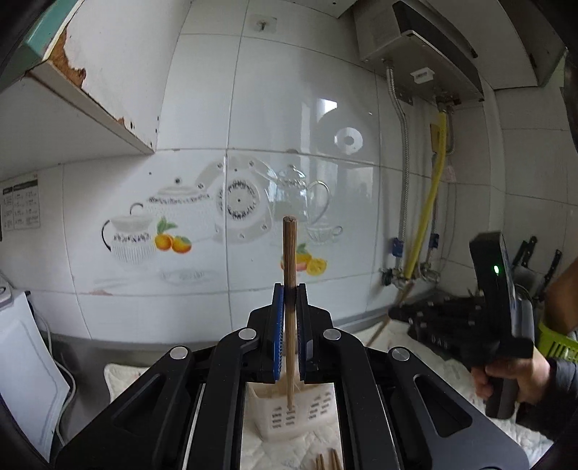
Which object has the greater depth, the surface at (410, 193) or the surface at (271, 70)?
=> The surface at (410, 193).
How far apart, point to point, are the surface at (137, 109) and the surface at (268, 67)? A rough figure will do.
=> 27 cm.
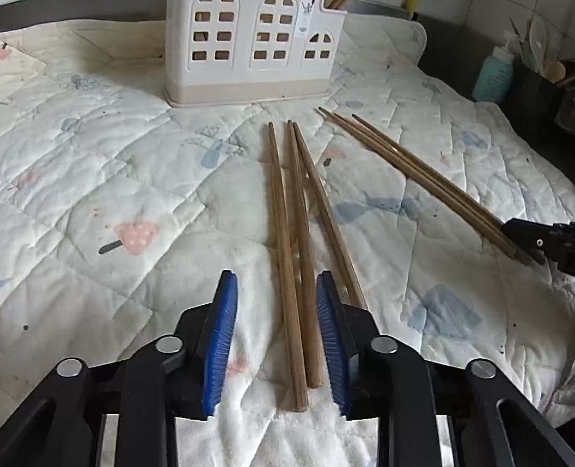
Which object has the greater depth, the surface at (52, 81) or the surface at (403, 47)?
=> The surface at (403, 47).
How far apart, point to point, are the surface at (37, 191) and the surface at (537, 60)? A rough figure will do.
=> 74 cm.
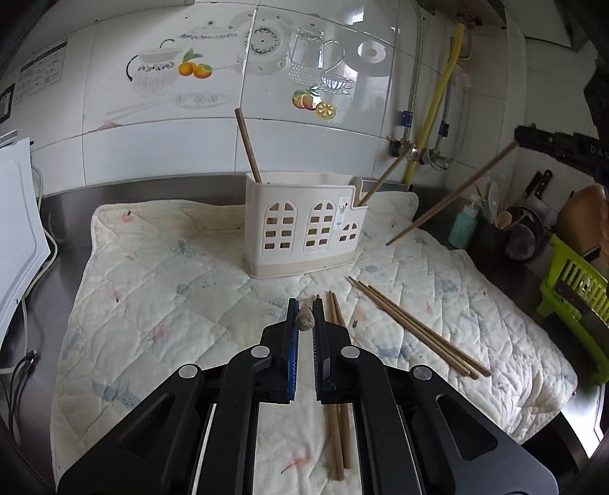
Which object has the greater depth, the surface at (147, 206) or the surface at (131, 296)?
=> The surface at (147, 206).
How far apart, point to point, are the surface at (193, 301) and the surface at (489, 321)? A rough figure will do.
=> 47 cm.
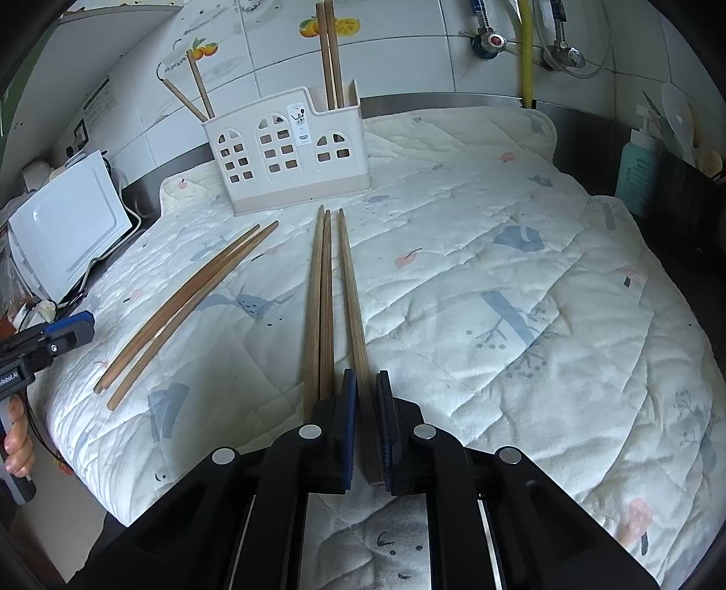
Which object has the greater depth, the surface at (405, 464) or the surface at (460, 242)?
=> The surface at (460, 242).
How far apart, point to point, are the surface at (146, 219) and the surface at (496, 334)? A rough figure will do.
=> 82 cm.
